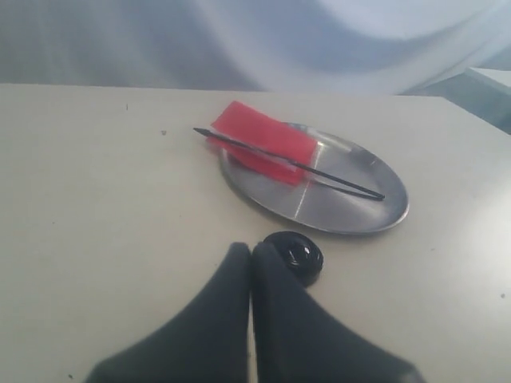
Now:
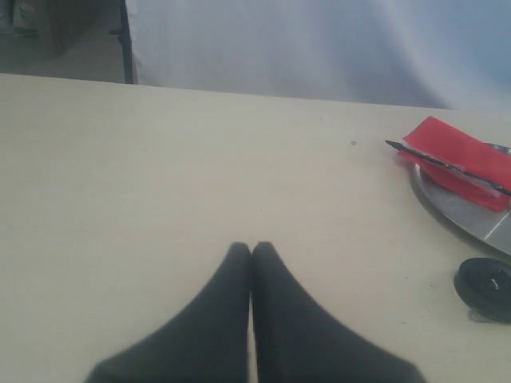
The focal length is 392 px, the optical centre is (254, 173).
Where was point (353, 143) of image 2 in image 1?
[163, 132]
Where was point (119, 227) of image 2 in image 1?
out of view
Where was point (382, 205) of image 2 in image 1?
[193, 195]
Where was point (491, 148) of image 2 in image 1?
[287, 127]
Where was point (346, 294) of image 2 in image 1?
[153, 300]
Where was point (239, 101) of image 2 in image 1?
[25, 95]
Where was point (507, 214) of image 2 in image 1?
[306, 186]
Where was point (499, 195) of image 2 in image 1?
[295, 169]
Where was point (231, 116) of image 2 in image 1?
[12, 113]
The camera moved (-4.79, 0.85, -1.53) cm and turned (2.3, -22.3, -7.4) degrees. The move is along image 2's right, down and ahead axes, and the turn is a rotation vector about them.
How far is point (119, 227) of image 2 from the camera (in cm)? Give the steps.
In image 1: out of view, so can't triangulate
Estimated depth: about 38.0 cm
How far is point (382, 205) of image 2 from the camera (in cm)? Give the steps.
In image 1: (193, 195)
Lens distortion: small
Corrected for the turn = (193, 195) rotated by (-2.3, 22.3, 7.4) degrees = (344, 213)
Parallax in x = 344 - 382 = -38 px
Pixels from centre = 344 - 254 = 90 px
Depth = (focal length * move right - pixels from centre * move ahead) / parallax = (392 * (-4.79) - 90 * (-1.53)) / (-38) = (-1877.68 - (-137.7)) / (-38) = -1739.98 / (-38) = 45.8 cm
